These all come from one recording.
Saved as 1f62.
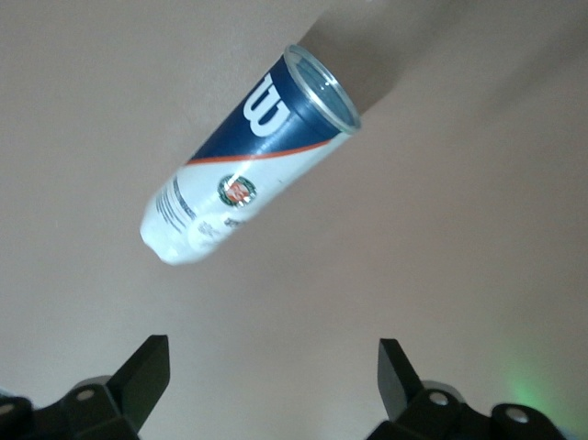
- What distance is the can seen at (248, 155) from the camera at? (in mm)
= 249
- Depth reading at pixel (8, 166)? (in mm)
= 380
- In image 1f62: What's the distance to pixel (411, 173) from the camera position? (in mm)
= 316
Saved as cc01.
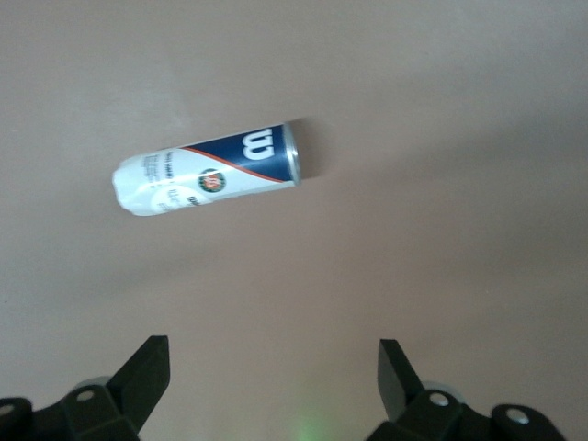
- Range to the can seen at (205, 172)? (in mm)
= 393
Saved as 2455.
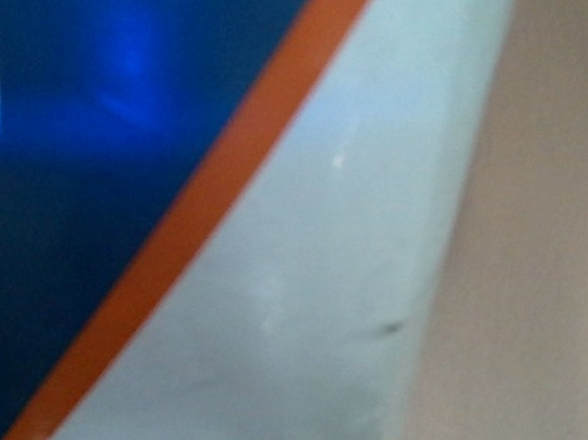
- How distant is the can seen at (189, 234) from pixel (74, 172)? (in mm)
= 21
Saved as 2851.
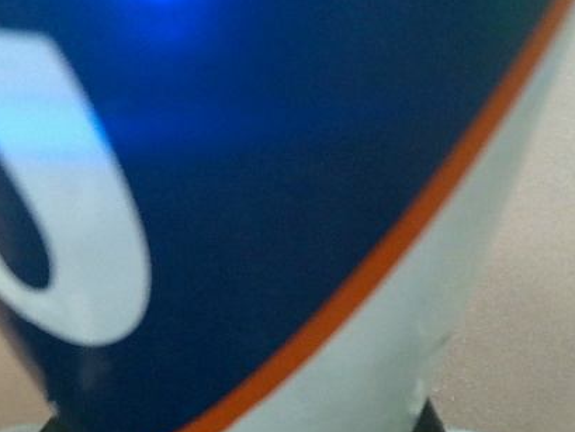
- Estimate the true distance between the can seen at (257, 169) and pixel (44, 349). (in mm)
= 36
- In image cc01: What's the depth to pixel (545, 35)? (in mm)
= 400
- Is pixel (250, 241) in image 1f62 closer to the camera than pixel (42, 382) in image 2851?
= No.
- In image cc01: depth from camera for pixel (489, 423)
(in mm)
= 101
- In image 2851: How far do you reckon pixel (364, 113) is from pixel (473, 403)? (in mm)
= 180
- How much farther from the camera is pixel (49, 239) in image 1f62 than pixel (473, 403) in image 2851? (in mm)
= 225
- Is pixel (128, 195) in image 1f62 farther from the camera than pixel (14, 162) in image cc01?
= No.
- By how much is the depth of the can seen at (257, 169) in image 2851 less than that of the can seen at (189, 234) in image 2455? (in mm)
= 25
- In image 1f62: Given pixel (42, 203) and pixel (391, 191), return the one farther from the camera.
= pixel (42, 203)
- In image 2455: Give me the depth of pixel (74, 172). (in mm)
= 88
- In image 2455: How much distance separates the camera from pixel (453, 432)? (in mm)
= 202
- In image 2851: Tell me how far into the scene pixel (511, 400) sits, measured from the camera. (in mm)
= 213
